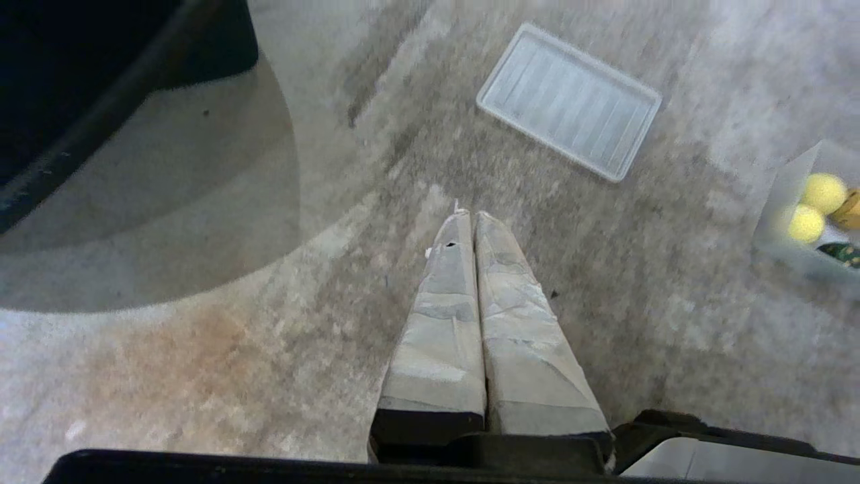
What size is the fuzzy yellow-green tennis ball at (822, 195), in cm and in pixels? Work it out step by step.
Physical span ≈ 5.7 cm
Edges: (816, 208), (833, 175)
Span in the image = √((833 - 816)² + (208 - 175)²) = 37 px
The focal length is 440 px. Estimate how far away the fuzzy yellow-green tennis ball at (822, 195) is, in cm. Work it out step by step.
Distance from the camera = focal length × physical span / span in the image = 440 × 5.7 / 37 = 67.8 cm
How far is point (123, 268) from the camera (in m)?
0.627
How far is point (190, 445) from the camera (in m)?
0.579
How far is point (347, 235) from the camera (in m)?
0.655
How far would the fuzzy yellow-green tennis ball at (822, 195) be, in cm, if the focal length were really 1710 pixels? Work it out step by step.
Distance from the camera = focal length × physical span / span in the image = 1710 × 5.7 / 37 = 263.4 cm
